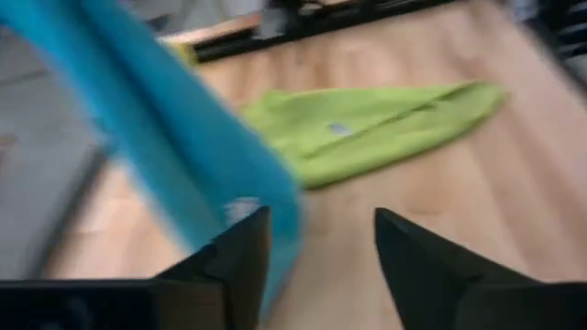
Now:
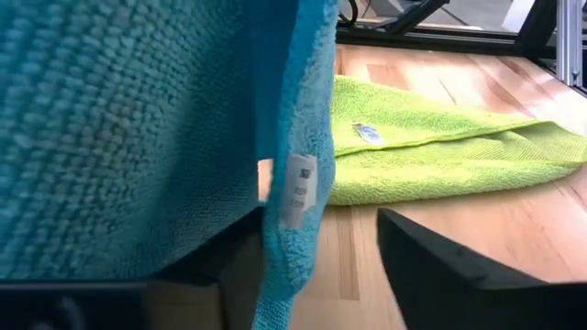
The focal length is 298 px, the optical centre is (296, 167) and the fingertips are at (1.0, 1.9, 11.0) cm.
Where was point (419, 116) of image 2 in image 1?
[374, 105]
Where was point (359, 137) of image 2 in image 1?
[331, 134]
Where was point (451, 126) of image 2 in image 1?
[397, 107]
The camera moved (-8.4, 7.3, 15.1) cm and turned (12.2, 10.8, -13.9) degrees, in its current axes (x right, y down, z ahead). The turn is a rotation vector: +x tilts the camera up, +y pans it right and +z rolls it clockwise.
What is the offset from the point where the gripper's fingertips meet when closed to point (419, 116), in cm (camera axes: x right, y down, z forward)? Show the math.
Same point in image 1: (374, 105)
Lens distortion: small
Without the rotation = (374, 105) rotated by (-12.2, -10.8, 13.9) degrees = (320, 183)
Parallax in x = 320 - 419 = -99 px
Pixels from centre = 320 - 296 = 24 px
Depth = (focal length * move right - pixels from centre * move ahead) / parallax = (298 * (-8.4) - 24 * 15.1) / (-99) = (-2503.2 - 362.4) / (-99) = -2865.6 / (-99) = 28.9 cm
Right of the camera = (x - centre x) * depth / focal length = (419 - 296) * 28.9 / 298 = 11.9 cm
Down from the camera = (y - centre y) * depth / focal length = (116 - 167) * 28.9 / 298 = -4.9 cm
Offset = (right, down, depth) - fingertips = (11.9, -4.9, 28.9) - (1.0, 1.9, 11.0) = (10.9, -6.8, 17.9) cm
Between the fingers? no
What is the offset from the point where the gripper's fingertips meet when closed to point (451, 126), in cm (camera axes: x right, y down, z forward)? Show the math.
Same point in image 1: (397, 107)
Lens distortion: small
Without the rotation = (397, 107) rotated by (-12.2, -10.8, 13.9) degrees = (340, 190)
Parallax in x = 340 - 451 = -111 px
Pixels from centre = 340 - 296 = 44 px
Depth = (focal length * move right - pixels from centre * move ahead) / parallax = (298 * (-8.4) - 44 * 15.1) / (-111) = (-2503.2 - 664.4) / (-111) = -3167.6 / (-111) = 28.5 cm
Right of the camera: about 15.0 cm
Down from the camera: about -4.0 cm
Offset = (right, down, depth) - fingertips = (15.0, -4.0, 28.5) - (1.0, 1.9, 11.0) = (14.0, -5.9, 17.5) cm
Between the fingers? no
